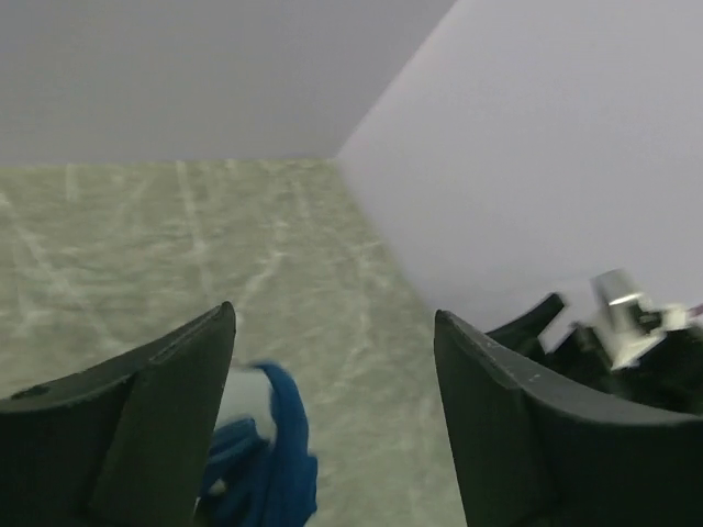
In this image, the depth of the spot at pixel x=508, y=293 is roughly 73.4 cm.
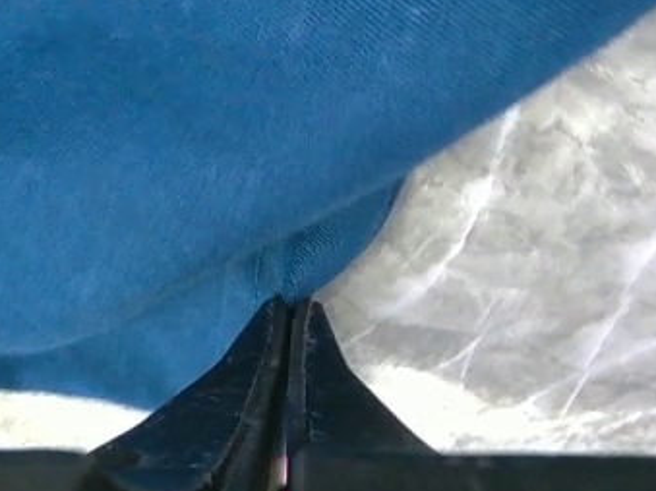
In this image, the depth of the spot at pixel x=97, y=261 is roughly 14.4 cm.
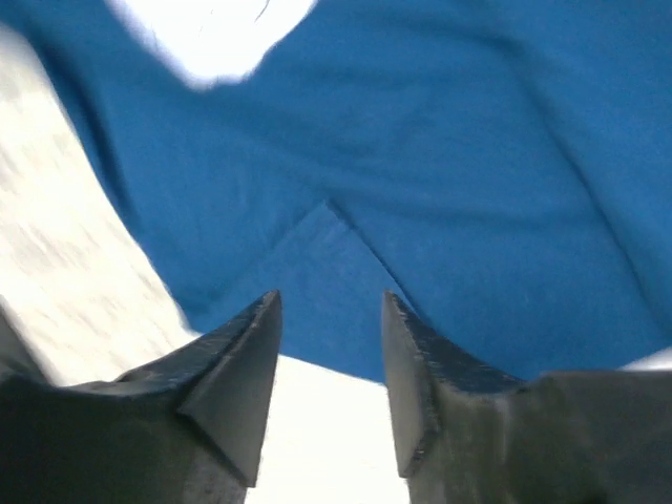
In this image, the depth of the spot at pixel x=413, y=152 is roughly 22.4 cm.
